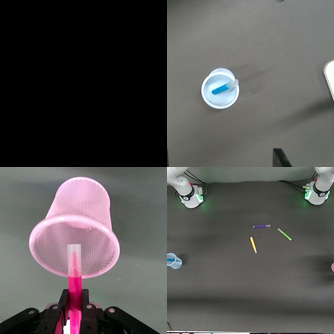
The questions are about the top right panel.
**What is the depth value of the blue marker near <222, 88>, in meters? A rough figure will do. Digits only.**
0.46

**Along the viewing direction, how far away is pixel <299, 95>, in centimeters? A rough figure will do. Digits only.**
57

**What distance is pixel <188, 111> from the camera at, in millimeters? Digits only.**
523

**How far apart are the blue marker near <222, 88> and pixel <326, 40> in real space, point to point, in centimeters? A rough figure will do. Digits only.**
33

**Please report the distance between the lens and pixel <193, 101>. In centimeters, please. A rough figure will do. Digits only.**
52

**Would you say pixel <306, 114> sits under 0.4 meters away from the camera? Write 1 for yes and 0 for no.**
0

